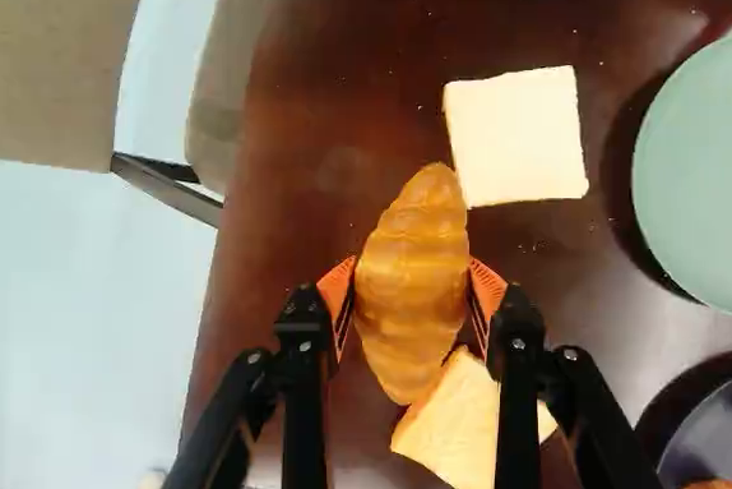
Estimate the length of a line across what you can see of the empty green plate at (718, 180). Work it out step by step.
True size ≈ 23.6 cm
Edge pixels: (718, 40), (718, 309)
Apparent size = 309 - 40 = 269 px
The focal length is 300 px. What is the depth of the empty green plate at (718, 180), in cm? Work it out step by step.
Depth = focal length * true size / apparent size = 300 * 23.6 / 269 = 26.3 cm
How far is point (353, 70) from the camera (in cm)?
28.1
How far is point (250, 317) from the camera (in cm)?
29.1
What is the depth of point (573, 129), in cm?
26.1
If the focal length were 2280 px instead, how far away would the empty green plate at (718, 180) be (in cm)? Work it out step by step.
Depth = focal length * true size / apparent size = 2280 * 23.6 / 269 = 200.0 cm
